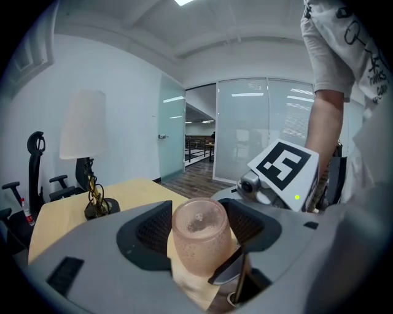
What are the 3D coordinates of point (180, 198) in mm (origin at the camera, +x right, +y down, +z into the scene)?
(-79, 178, 375)

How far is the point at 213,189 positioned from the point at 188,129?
306.3cm

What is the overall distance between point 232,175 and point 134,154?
199.8cm

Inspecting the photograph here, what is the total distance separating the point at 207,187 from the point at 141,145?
1.518 m

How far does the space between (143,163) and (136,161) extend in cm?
15.6

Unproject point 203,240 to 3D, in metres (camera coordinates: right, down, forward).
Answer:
(0.004, 0.074, 0.066)

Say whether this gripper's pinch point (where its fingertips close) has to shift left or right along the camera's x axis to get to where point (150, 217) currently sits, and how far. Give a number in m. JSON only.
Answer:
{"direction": "left", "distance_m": 0.042}

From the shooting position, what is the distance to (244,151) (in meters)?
1.824

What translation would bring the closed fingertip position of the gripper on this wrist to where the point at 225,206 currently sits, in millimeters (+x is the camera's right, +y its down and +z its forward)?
(37, 29, 30)

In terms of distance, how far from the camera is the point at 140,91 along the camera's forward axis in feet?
4.072

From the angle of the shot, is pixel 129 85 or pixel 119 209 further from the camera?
pixel 129 85

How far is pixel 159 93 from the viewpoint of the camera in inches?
62.43

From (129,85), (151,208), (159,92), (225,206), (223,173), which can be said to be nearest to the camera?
(151,208)

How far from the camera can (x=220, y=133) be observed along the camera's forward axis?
6.540 feet

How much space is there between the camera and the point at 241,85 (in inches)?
62.84

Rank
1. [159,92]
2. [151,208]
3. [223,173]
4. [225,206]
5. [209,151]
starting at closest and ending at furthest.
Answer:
[151,208]
[225,206]
[159,92]
[223,173]
[209,151]

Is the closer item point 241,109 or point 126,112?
point 126,112

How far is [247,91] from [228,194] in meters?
2.244

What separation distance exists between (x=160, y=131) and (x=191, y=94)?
1.716 meters

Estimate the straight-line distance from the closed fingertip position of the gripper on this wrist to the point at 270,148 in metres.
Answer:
0.114

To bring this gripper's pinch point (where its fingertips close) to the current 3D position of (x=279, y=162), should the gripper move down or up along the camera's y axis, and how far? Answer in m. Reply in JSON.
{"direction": "up", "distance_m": 0.047}

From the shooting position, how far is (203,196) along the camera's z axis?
1.610m

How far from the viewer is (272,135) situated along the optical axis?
150.4cm

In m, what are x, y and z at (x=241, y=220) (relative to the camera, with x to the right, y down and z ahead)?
(0.036, 0.054, 0.065)

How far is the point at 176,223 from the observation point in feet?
0.253

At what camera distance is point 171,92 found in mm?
1857
